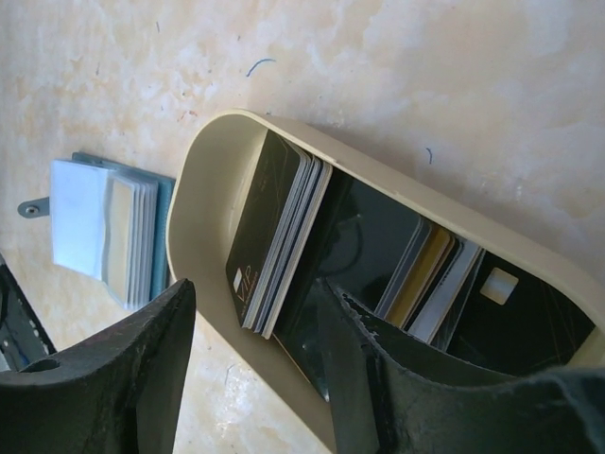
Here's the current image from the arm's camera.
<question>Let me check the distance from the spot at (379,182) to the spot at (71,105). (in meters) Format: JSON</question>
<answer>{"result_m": 0.343}</answer>
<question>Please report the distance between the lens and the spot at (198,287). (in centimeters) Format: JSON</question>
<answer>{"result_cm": 20.8}</answer>
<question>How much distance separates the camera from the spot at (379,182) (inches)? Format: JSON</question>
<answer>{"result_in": 5.5}</answer>
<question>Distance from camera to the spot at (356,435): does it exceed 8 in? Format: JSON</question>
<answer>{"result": false}</answer>
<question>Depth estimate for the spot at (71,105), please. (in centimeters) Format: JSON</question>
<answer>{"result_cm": 36.2}</answer>
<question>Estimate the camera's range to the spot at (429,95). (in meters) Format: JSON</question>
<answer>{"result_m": 0.168}</answer>
